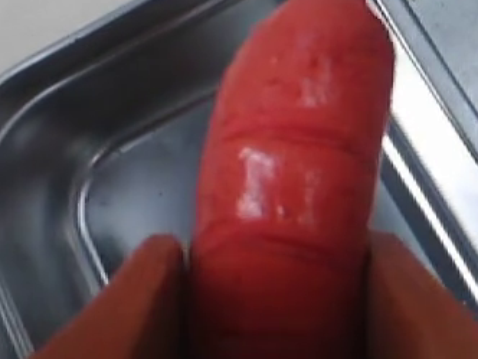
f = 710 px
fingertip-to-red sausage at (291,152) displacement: right: 0.3 cm / up: 2.8 cm / back: 0.4 cm
